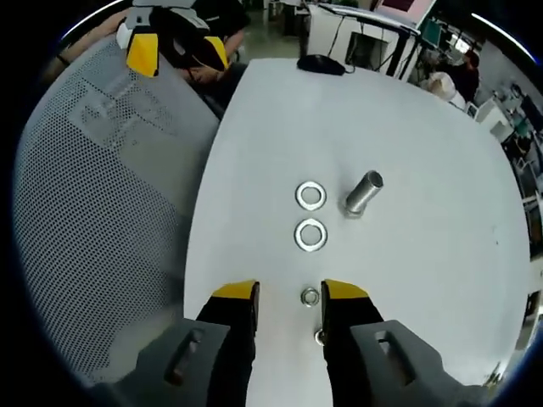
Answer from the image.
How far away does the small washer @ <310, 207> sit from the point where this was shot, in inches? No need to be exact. It's about 8 inches away.
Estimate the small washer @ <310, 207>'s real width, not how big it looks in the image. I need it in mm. About 36 millimetres across.
